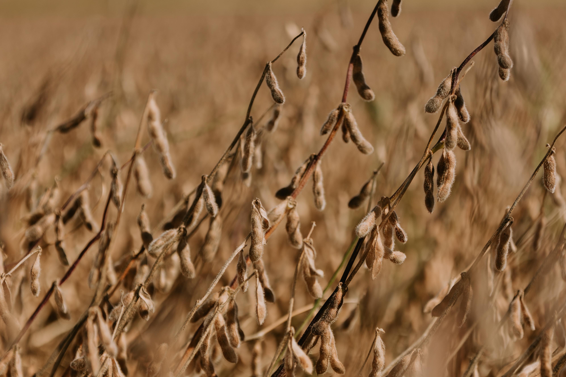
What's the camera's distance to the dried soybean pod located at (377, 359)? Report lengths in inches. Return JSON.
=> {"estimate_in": 20.5}
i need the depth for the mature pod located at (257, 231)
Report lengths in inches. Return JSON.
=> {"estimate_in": 20.4}
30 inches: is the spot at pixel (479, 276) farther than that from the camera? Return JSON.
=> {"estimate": false}
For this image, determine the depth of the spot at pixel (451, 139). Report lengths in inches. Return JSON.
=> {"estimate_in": 20.2}
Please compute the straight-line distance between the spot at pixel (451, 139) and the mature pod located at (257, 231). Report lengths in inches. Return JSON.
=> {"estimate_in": 6.2}
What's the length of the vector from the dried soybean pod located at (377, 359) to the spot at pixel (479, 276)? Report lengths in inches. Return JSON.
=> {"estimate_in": 4.1}
